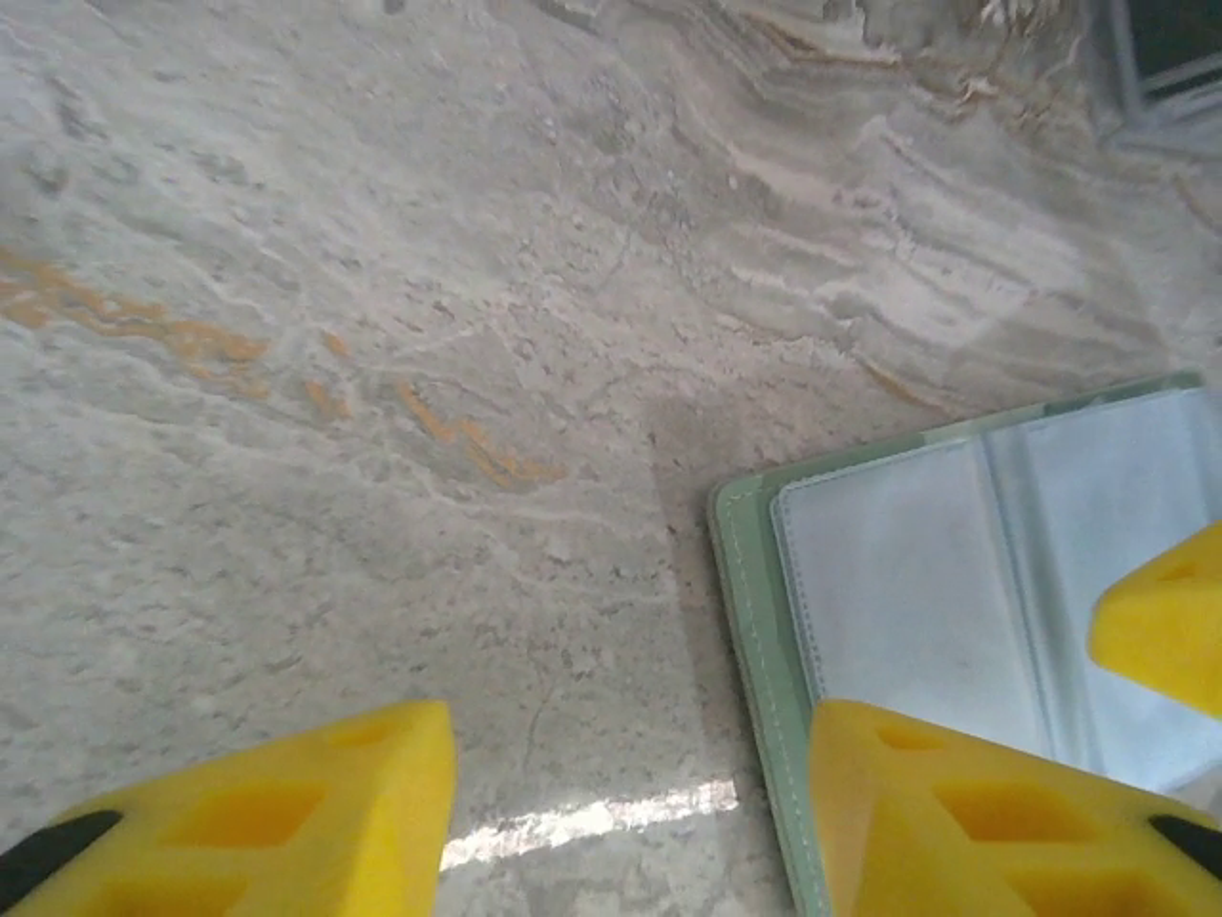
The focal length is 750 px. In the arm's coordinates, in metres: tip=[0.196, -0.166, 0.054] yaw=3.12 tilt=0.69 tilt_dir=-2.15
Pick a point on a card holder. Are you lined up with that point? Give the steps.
Card holder: at (955, 574)
Going straight down, the gripper lands at: (531, 685)
Error right in the picture ≈ 0.097 m
Error up in the picture ≈ 0.019 m
Picture right, in the arm's axes = (cos(yaw), sin(yaw)) = (cos(3.12), sin(3.12)) = (-1.000, 0.022)
Picture up, in the arm's axes = (-sin(yaw), cos(yaw)) = (-0.022, -1.000)
Move = error right × picture right + error up × picture up = 0.097 × (-1.000, 0.022) + 0.019 × (-0.022, -1.000) = (-0.097, -0.017) m
New position = tip + move = (0.196, -0.166) + (-0.097, -0.017) = (0.099, -0.183) m
Distance to move = √((-0.097)² + (-0.017)²) = 0.098 m
Lined up (within 0.02 m)? 0.098 ≥ 0.02, so no
